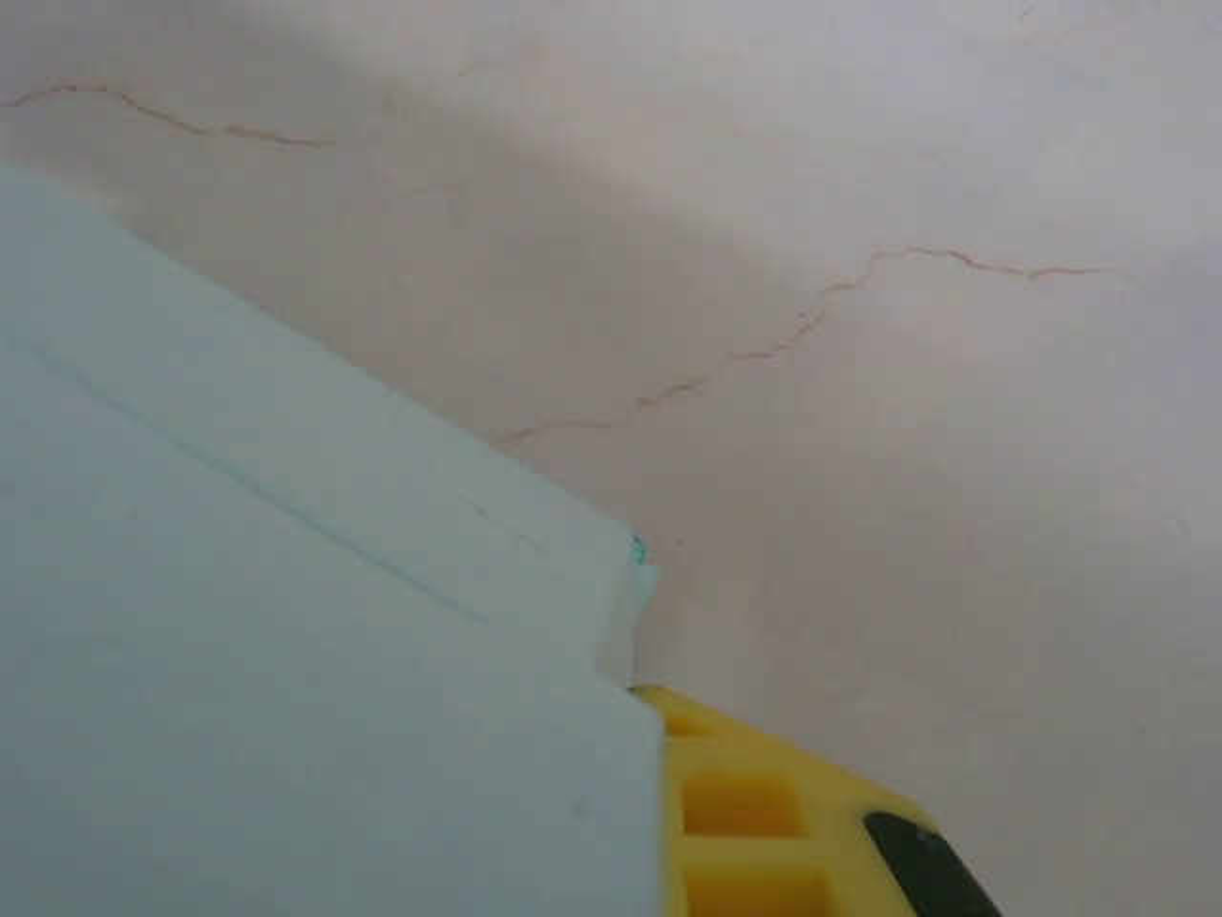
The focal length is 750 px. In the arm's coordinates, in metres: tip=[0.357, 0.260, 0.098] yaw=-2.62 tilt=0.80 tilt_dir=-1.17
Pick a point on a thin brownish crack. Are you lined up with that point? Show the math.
Thin brownish crack: at (62, 86)
Where the gripper would land if lowered straight down: (570, 719)
Error right in the picture ≈ -0.145 m
Error up in the picture ≈ 0.164 m
Picture right, in the arm's axes = (cos(yaw), sin(yaw)) = (cos(-2.62), sin(-2.62)) = (-0.867, -0.498)
Picture up, in the arm's axes = (-sin(yaw), cos(yaw)) = (0.498, -0.867)
Move = error right * picture right + error up * picture up = -0.145 * (-0.867, -0.498) + 0.164 * (0.498, -0.867) = (0.207, -0.070) m
Goal = tip + move = (0.357, 0.260) + (0.207, -0.070) = (0.564, 0.190) m
Distance to move = sqrt(0.207^2 + (-0.070)^2) = 0.219 m
Lined up (within 0.02 m)? 0.219 >= 0.02, so no
